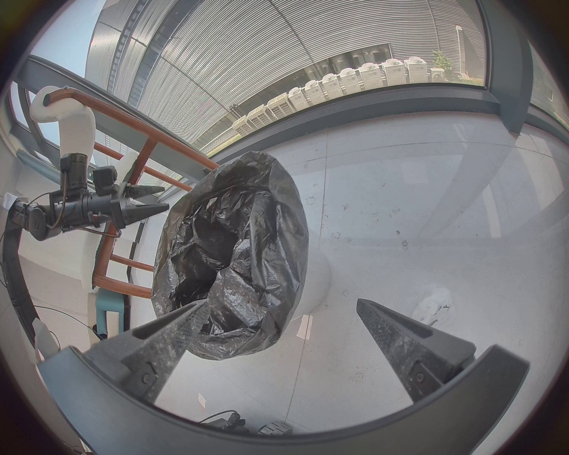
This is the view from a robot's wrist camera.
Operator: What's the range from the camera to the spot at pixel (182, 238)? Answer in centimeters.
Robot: approx. 19.5 cm
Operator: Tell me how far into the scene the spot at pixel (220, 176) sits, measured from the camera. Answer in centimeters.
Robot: approx. 16.7 cm
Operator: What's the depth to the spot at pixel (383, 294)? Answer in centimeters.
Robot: approx. 26.4 cm
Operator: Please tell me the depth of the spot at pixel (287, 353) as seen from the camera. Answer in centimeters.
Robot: approx. 32.5 cm
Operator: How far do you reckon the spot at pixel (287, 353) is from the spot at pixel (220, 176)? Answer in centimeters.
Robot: approx. 42.0 cm
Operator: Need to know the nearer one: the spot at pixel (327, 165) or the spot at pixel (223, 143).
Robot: the spot at pixel (327, 165)
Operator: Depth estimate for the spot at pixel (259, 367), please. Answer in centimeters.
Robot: approx. 34.8 cm
